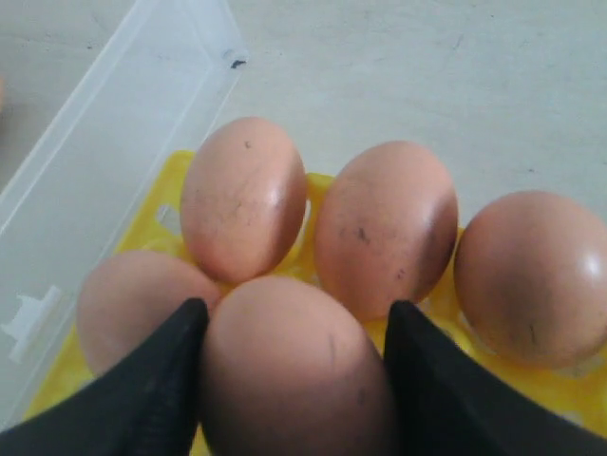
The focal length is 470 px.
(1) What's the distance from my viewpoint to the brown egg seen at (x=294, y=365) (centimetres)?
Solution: 8.6 cm
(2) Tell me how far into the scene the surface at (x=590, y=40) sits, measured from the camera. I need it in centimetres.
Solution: 22.3 cm
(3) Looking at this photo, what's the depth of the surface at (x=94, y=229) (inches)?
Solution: 8.2 in
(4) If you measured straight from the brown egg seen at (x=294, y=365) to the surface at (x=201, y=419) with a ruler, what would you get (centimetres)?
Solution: 2.5 cm
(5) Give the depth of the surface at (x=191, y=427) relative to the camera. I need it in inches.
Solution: 4.1 in
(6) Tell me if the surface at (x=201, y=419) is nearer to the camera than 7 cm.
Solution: nope
